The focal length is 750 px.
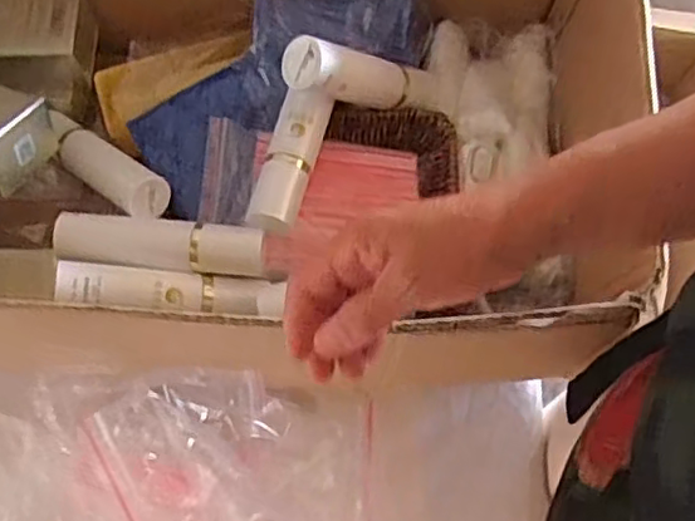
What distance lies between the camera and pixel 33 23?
26.15 inches

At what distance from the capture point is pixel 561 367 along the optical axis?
0.62 metres

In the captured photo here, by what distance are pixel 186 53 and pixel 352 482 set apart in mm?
419

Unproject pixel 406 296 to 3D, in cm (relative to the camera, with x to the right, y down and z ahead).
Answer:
(2.6, 1.7, 34.7)

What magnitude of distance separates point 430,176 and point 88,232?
0.976 feet

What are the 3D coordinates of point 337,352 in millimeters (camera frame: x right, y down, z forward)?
(-6, 46, 367)

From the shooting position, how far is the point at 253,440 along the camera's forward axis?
61.0 cm

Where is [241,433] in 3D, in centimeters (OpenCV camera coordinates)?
(-8.8, 14.4, 60.8)

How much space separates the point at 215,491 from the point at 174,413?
7.3 centimetres

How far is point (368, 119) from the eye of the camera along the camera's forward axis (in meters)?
0.68

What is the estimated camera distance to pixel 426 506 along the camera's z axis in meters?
0.63

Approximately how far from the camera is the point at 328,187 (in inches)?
25.88

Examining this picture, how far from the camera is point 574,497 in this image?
1.357 feet

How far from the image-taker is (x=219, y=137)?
661 millimetres

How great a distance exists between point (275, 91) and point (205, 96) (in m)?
0.06

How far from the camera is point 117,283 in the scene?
0.57 meters

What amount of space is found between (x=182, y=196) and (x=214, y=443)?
218 millimetres

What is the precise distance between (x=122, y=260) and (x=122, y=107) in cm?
16.9
